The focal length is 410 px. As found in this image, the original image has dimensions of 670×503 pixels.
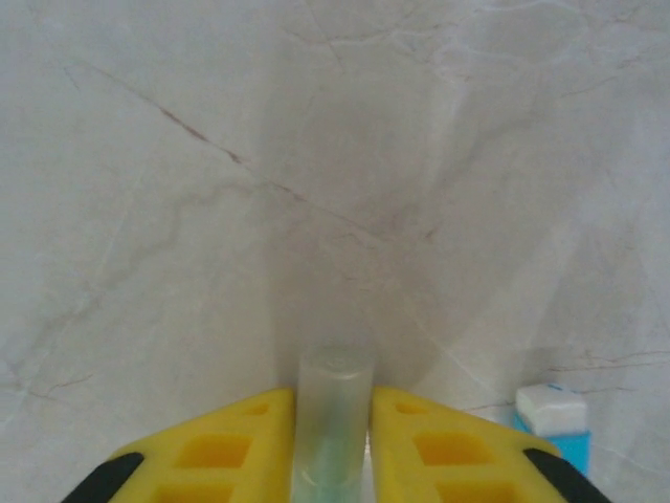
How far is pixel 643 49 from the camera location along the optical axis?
77 mm

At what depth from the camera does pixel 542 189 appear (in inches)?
3.26

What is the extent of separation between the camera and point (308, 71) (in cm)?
7.7

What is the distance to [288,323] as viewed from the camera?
0.088m

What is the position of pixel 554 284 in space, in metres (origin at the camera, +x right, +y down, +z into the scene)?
(0.048, 0.007, 0.087)

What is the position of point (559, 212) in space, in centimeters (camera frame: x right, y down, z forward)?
(4.7, -0.8, 8.4)

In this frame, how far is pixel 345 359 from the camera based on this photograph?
0.280 feet

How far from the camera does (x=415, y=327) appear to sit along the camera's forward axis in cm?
8.9

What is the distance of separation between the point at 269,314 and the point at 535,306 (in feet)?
0.188

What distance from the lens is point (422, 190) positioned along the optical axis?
0.082 m

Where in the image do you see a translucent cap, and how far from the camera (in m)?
(335,383), 0.081 m

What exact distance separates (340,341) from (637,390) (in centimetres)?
7.0

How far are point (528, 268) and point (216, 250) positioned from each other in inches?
2.58

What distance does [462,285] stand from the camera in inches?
3.43

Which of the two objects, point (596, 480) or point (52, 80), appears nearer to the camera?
point (52, 80)

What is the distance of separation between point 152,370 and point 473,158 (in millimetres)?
82
